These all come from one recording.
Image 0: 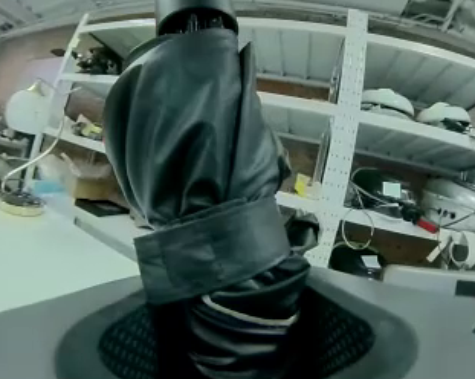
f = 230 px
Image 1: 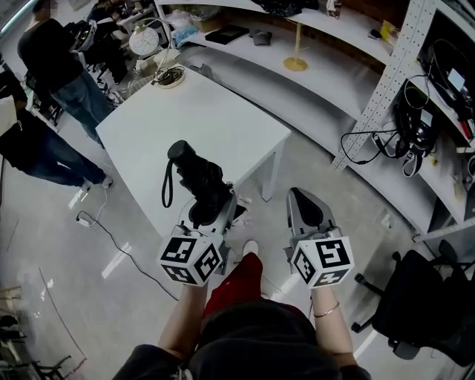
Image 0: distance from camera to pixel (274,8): 151 cm
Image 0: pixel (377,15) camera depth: 128 cm
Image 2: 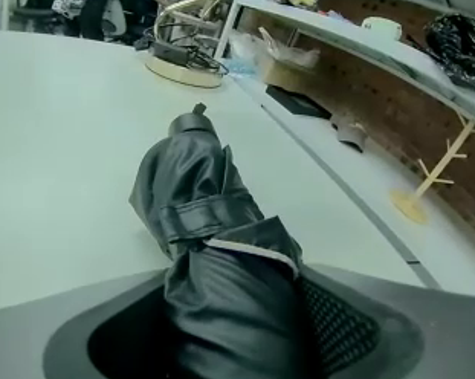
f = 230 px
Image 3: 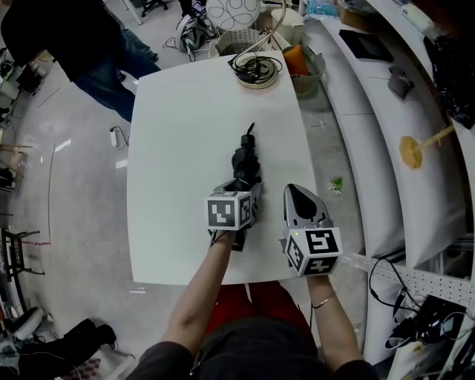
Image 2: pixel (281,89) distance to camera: 107 cm
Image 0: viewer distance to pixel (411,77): 106 cm
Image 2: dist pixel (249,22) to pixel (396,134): 178 cm
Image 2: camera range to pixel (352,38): 64 cm
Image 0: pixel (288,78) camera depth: 153 cm
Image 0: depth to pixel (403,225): 83 cm
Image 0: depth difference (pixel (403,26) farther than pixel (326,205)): 35 cm
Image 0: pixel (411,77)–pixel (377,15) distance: 68 cm
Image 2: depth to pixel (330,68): 138 cm
